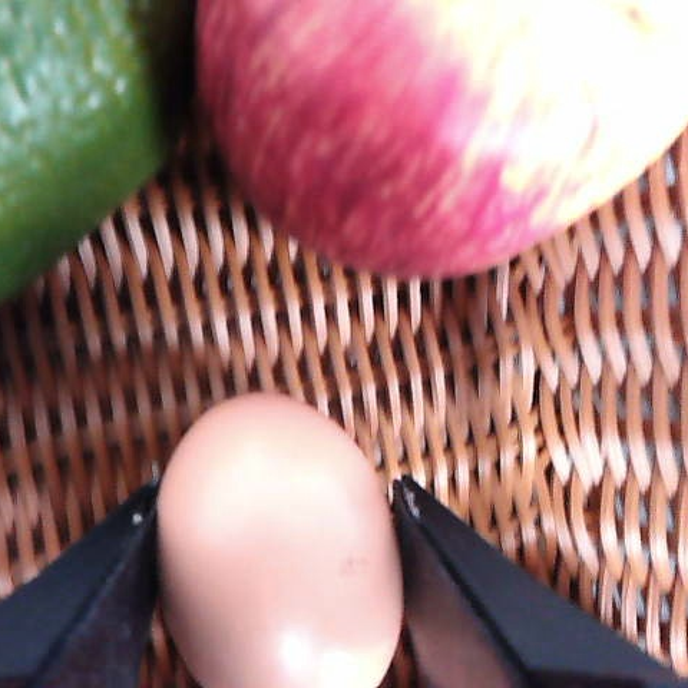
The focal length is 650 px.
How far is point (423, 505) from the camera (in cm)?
11.2
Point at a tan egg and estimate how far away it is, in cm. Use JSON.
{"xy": [278, 545], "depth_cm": 9.6}
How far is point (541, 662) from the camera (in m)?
0.070
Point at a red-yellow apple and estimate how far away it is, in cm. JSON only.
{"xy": [453, 131], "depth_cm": 7.2}
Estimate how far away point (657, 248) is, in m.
0.118
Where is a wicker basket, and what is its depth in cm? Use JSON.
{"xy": [281, 330], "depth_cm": 13.9}
